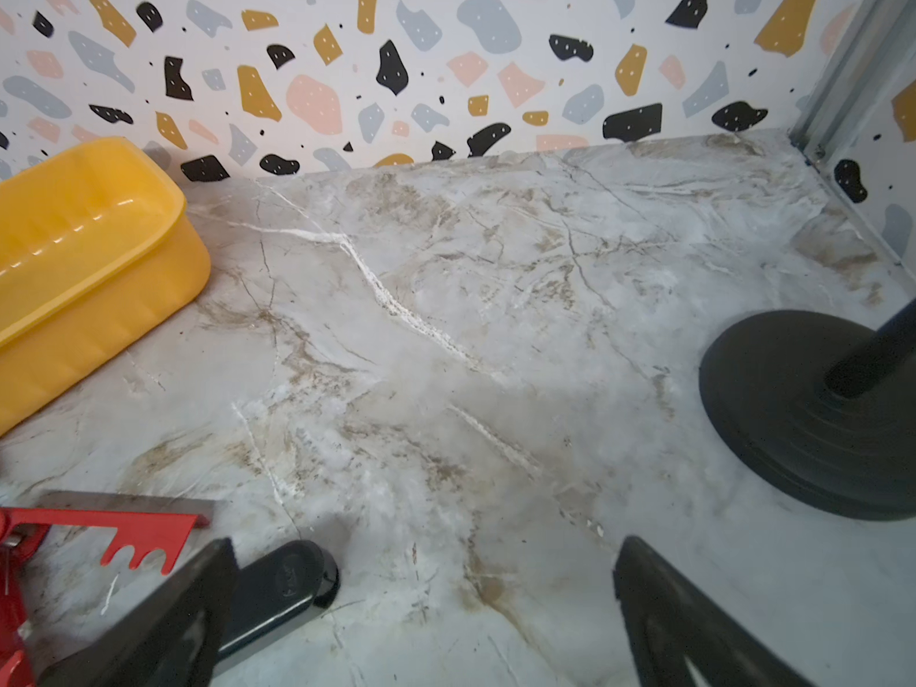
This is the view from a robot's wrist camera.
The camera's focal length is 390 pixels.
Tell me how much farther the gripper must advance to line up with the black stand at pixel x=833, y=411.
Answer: Approx. 10.3 centimeters.
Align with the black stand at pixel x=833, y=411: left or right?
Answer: Right.
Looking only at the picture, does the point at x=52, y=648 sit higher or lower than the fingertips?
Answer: Lower.
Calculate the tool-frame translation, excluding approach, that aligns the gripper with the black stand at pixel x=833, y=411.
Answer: Right: 20.9 centimeters, then down: 3.3 centimeters.
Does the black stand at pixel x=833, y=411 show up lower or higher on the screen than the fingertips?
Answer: Higher.
